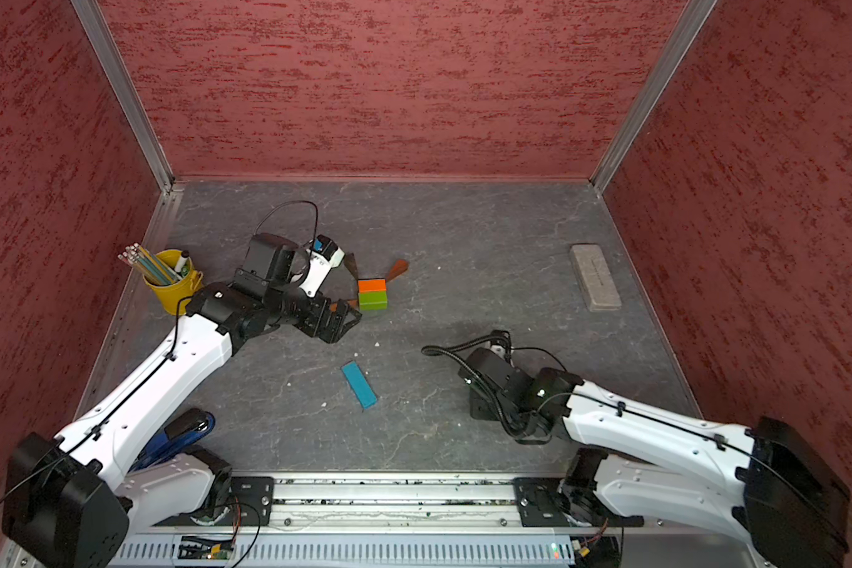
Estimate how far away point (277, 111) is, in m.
1.088
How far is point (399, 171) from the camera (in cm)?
124.9
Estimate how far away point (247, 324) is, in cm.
54.8
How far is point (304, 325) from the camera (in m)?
0.696
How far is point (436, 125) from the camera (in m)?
1.119
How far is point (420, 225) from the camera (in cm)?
114.3
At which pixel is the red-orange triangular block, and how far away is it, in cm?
(400, 266), 103.8 cm
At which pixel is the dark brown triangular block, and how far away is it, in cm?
(351, 265), 103.5 cm
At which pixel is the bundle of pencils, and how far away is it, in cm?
(153, 267), 89.1 cm
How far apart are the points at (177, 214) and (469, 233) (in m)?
0.742
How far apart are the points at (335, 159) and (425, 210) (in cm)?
27.4
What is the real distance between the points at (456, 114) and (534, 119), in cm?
19.6
